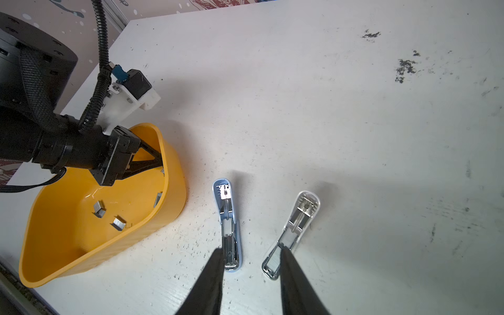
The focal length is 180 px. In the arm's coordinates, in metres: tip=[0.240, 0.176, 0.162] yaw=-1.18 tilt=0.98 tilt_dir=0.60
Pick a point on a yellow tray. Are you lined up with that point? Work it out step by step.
Yellow tray: at (71, 241)
Where the gripper would land if lowered straight down: (284, 254)
Gap right in the image ≈ -0.361 m
Gap up in the image ≈ 0.020 m
Image right, in the arm's axes = (cos(yaw), sin(yaw)) = (cos(-1.18), sin(-1.18)) = (0.381, -0.925)
Image up, in the arm's axes = (-sin(yaw), cos(yaw)) = (0.925, 0.381)
Move = gap right × image right + gap up × image up = -0.361 × (0.381, -0.925) + 0.020 × (0.925, 0.381) = (-0.119, 0.342) m
Goal = tip + move = (0.240, 0.176) + (-0.119, 0.342) = (0.121, 0.518) m
Length of the move = √((-0.119)² + 0.342²) = 0.362 m
Lined up (within 0.02 m)? 0.362 ≥ 0.02, so no
